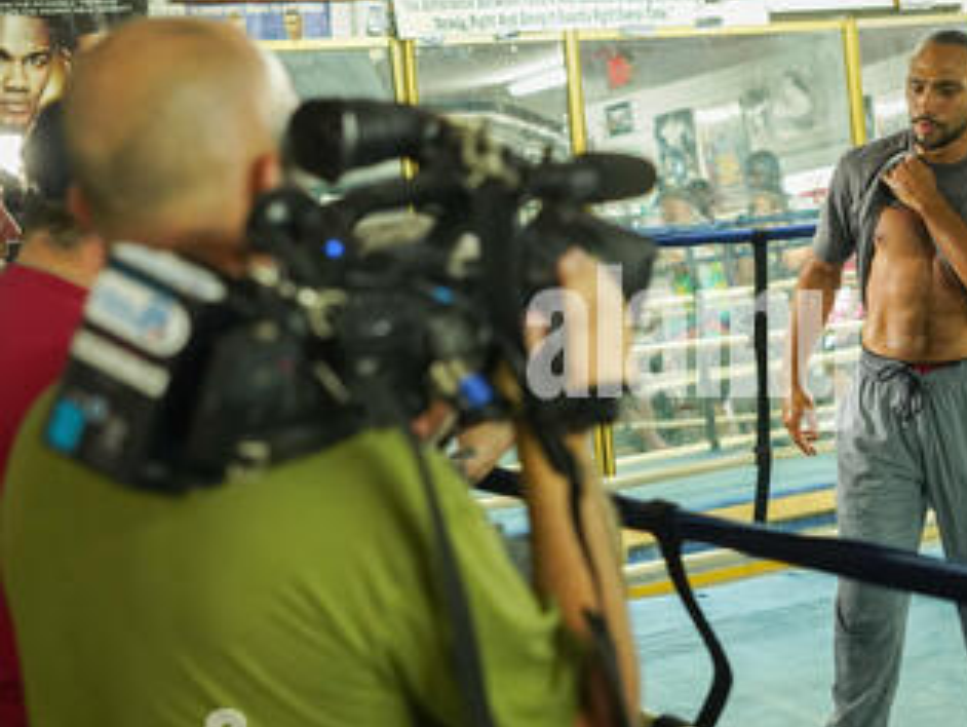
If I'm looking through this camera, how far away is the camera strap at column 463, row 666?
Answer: 1.95 m
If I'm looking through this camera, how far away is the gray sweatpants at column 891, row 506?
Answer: 4.26 m
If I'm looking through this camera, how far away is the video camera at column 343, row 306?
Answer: 1.95 m
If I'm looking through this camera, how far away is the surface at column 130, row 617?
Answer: 2.01 m
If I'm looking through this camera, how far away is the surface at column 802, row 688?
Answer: 5.04 m
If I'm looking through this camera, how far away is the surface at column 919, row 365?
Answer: 4.27 m
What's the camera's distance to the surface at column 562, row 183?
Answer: 2.09 m
